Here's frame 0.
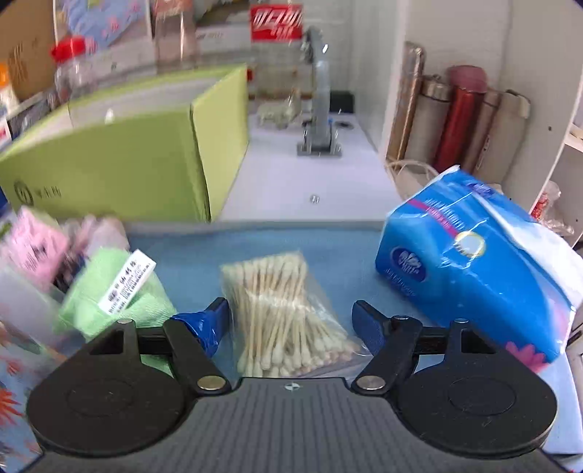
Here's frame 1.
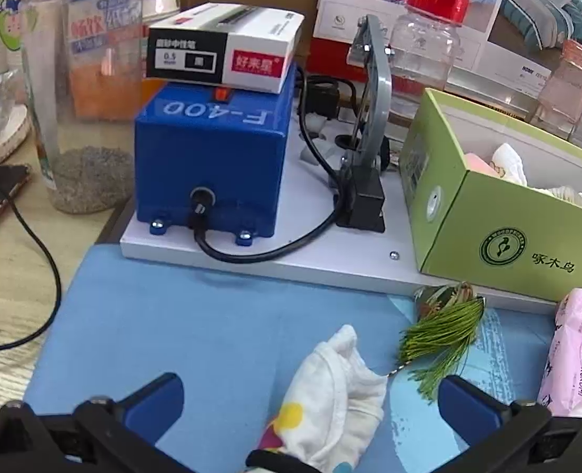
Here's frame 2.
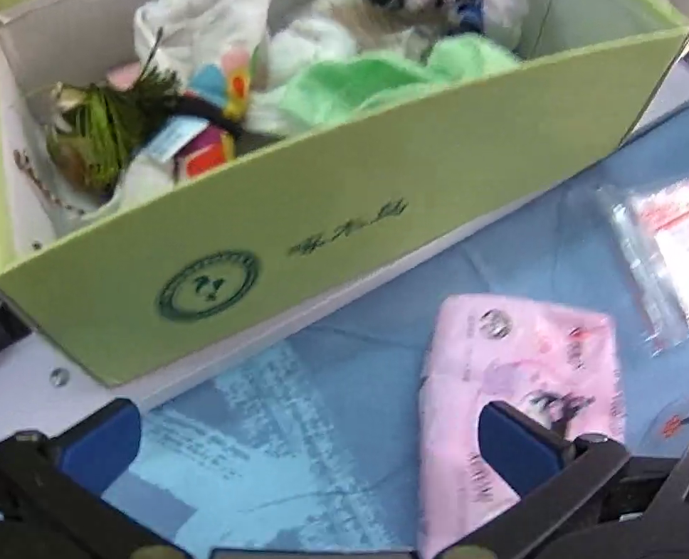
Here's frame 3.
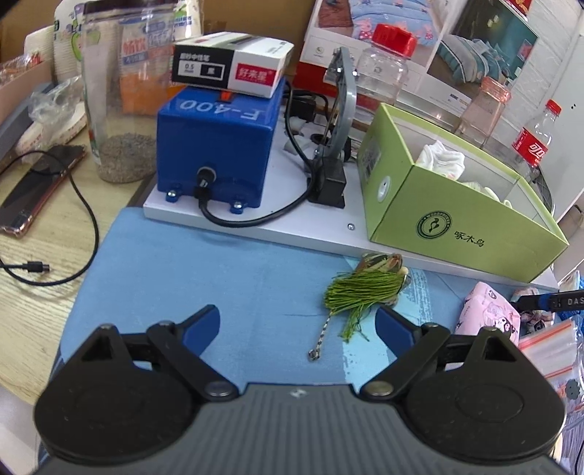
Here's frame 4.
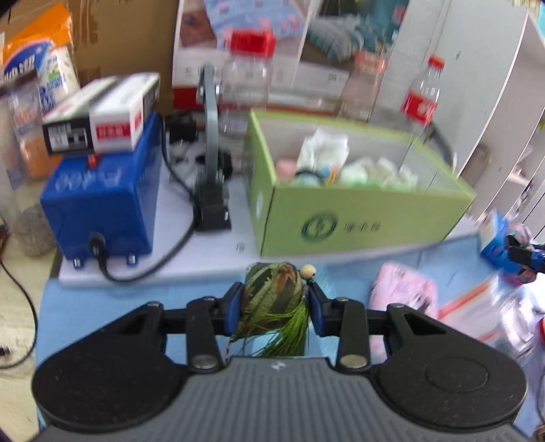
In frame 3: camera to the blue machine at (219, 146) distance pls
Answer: 0.197 m
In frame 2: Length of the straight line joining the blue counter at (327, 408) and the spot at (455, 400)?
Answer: 0.053 m
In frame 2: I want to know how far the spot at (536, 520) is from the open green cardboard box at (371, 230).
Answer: 0.131 m
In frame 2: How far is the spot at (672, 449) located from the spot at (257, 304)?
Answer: 0.178 m
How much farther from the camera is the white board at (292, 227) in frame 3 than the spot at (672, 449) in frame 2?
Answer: 0.061 m
